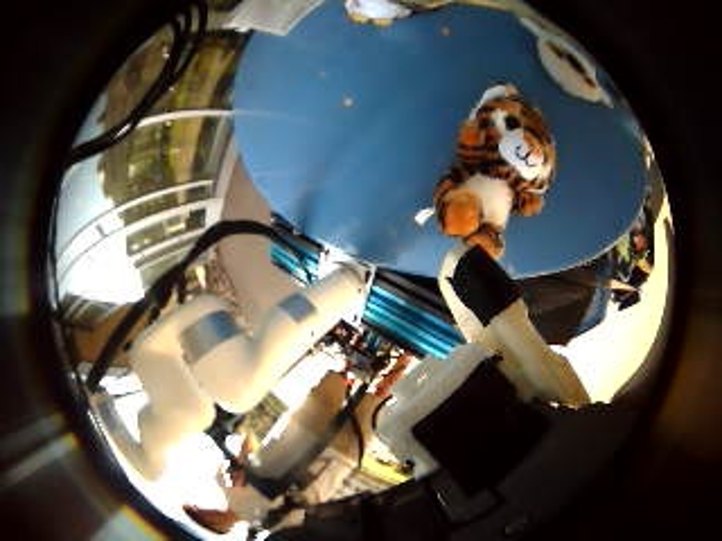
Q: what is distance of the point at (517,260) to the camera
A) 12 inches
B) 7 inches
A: B
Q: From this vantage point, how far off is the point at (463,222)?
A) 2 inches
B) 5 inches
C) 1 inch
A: B
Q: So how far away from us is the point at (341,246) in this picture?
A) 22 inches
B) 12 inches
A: B
